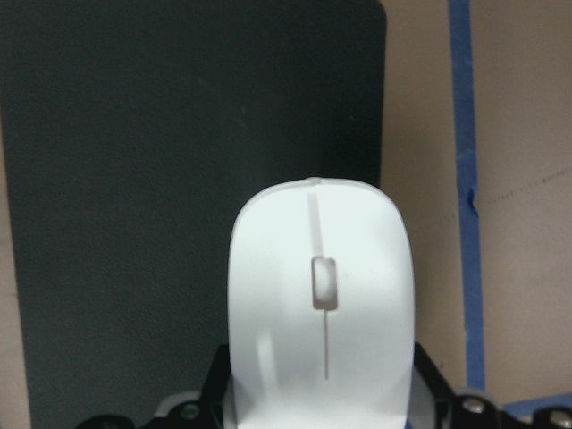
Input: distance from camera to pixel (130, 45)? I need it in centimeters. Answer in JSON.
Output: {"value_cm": 17.4}
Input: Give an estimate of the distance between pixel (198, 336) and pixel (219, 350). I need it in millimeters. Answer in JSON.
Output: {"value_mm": 53}
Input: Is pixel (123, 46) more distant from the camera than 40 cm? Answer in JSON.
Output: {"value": false}
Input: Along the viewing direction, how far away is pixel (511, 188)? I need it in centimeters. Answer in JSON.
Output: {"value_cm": 20.2}
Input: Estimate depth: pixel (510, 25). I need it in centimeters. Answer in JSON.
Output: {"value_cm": 19.0}
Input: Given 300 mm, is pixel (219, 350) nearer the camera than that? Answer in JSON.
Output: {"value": true}
